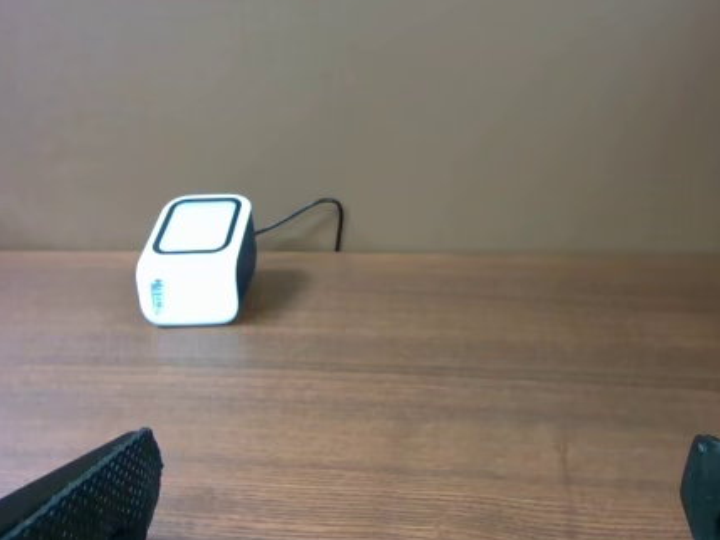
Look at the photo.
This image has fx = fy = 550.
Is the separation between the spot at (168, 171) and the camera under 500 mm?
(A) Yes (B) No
(B)

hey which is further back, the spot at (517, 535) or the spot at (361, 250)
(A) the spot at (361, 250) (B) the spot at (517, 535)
(A)

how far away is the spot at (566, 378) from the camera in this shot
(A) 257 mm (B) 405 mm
(B)

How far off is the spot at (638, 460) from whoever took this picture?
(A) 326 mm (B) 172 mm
(A)

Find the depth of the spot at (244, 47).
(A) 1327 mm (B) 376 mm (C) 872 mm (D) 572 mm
(D)

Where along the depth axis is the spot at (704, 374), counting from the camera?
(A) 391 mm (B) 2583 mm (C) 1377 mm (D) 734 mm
(A)

